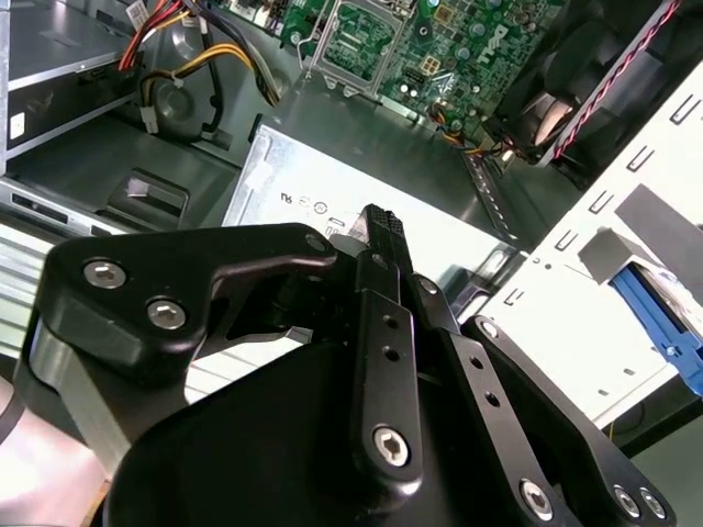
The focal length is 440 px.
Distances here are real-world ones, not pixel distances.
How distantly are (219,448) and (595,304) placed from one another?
1.495 ft

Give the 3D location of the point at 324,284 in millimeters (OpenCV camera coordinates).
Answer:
(-7, 6, 114)

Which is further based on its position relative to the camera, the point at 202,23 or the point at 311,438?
the point at 202,23

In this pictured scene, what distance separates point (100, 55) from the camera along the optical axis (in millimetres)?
260

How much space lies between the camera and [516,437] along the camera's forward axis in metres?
0.075

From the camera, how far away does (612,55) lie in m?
0.189

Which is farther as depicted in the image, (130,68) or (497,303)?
(130,68)

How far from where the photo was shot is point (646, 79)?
170 millimetres

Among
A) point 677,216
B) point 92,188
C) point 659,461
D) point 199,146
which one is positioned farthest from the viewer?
point 659,461

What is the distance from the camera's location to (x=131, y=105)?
0.328m

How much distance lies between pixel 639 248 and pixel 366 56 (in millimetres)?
278

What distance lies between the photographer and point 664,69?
16.6cm

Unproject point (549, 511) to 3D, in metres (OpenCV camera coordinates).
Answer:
(0.029, 0.037, 0.063)

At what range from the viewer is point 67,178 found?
0.239 m

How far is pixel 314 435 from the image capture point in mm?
69

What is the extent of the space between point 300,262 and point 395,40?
232 mm

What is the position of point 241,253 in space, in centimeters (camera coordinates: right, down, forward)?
(-2.4, -0.2, 9.7)

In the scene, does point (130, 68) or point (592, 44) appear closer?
point (592, 44)

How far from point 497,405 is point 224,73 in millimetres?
316

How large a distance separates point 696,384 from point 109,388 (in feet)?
1.072

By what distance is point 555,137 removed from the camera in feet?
0.615

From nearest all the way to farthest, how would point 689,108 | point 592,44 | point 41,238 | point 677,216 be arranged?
point 689,108
point 592,44
point 41,238
point 677,216

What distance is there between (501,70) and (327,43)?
0.399 feet
